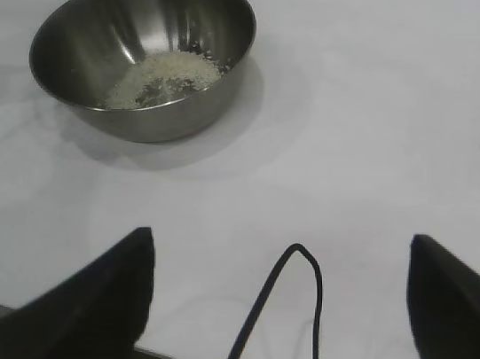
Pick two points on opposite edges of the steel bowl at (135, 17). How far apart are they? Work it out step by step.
Actual size ≈ 20.1 cm
Edge pixels: (42, 25), (242, 78)
Apparent size = sqrt((242 - 42)^2 + (78 - 25)^2) = 207 px
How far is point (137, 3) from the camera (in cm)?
51.4
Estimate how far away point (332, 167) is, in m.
0.444
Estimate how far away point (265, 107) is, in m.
0.499
